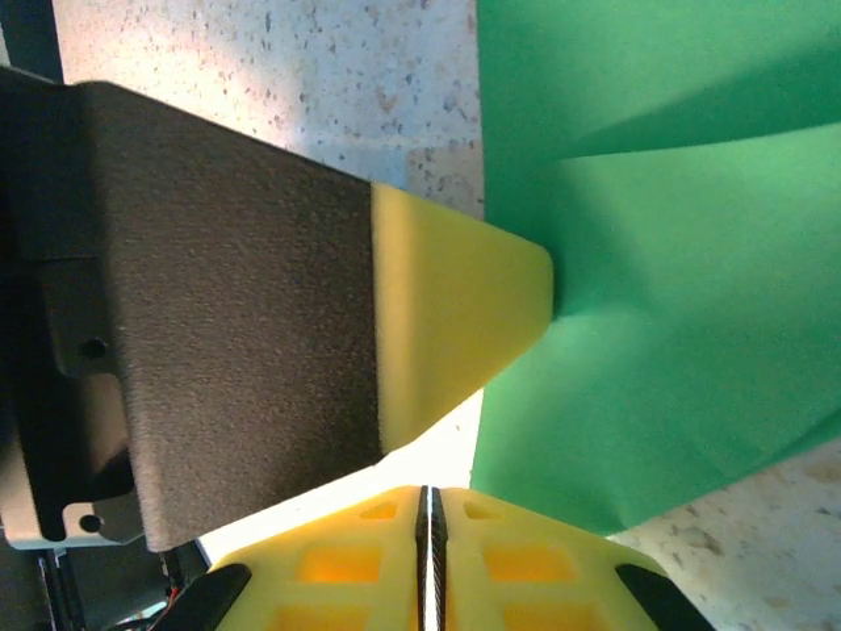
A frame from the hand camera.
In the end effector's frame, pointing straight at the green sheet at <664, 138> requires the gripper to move up.
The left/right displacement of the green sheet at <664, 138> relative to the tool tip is 33 millimeters to the right.
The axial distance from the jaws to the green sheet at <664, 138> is 9 millimeters.
